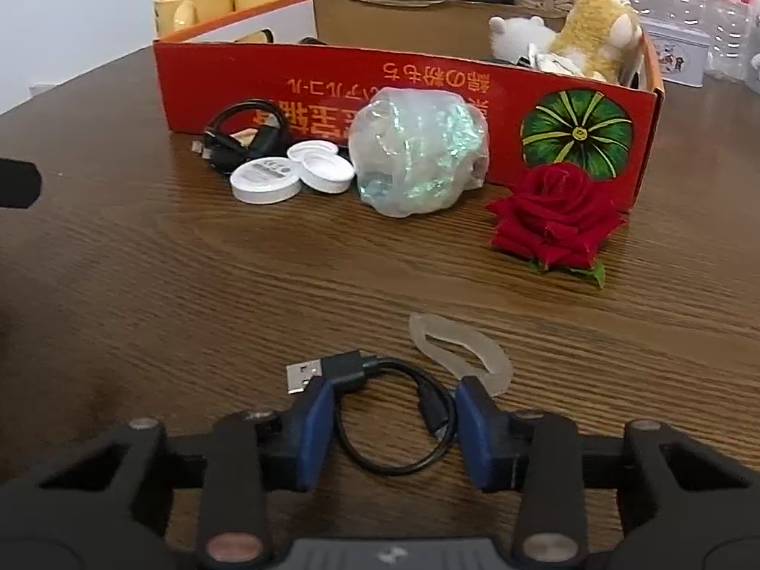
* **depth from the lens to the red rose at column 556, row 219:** 22.4cm
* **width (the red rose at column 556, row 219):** 4.7cm
